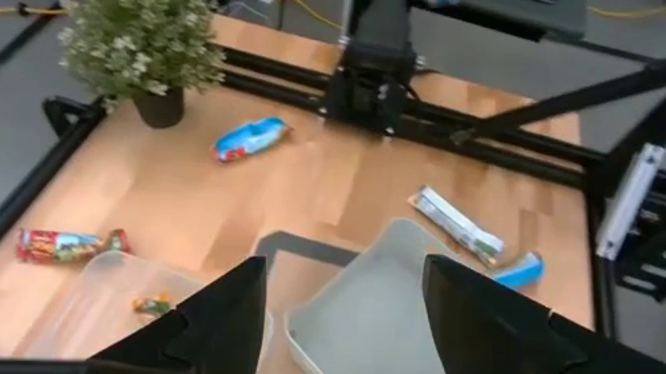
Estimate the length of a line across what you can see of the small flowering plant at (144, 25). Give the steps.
Physical size: about 18.4 cm
Edges: (61, 32), (210, 20)
Size in pixels = sqrt((210 - 61)^2 + (32 - 20)^2) = 149 px
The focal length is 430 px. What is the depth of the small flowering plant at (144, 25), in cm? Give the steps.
Depth = focal length * physical size / size in pixels = 430 * 18.4 / 149 = 53.1 cm
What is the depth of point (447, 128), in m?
0.66
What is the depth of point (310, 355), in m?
0.47
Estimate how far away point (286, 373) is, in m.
0.46
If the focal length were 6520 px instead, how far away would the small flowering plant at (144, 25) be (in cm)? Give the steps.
Depth = focal length * physical size / size in pixels = 6520 * 18.4 / 149 = 805.2 cm
